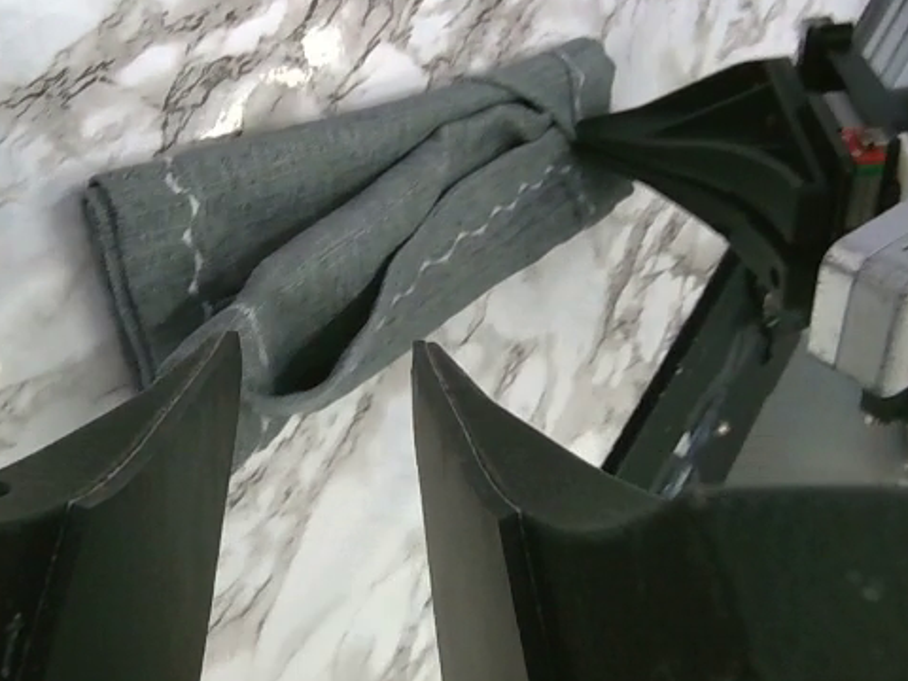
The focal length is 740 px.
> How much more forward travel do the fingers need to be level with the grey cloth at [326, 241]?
0.067 m
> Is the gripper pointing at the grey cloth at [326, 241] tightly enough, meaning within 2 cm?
No
